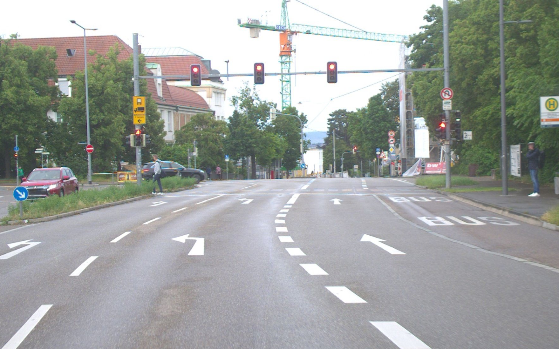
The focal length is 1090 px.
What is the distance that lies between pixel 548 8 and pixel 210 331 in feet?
132

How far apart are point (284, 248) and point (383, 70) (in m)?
34.9

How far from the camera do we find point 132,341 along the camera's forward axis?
9230 mm

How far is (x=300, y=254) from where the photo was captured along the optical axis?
17611 millimetres

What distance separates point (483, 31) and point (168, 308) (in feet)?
149

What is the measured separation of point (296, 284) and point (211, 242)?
661 centimetres

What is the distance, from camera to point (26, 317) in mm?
10545

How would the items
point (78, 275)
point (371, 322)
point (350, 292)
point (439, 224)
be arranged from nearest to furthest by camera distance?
point (371, 322)
point (350, 292)
point (78, 275)
point (439, 224)

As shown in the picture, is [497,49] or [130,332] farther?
[497,49]

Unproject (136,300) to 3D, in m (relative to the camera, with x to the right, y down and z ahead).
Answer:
(-1.57, 1.38, 11.92)

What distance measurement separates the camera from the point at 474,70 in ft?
180

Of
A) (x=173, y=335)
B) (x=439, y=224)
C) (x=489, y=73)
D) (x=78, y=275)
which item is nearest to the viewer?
(x=173, y=335)

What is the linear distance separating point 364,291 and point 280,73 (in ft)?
134

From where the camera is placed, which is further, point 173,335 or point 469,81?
point 469,81

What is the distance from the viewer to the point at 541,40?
166ft

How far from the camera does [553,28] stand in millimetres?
41342

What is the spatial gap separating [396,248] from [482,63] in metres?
35.8

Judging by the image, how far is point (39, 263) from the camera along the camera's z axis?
16.2 metres

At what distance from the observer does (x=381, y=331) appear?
9.69 metres

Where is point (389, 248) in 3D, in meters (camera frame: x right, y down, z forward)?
(1.89, 1.26, 18.75)

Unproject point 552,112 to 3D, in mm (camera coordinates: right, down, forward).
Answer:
(8840, -1985, 35306)

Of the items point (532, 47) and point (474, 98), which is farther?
point (474, 98)

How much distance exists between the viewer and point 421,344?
8893 millimetres
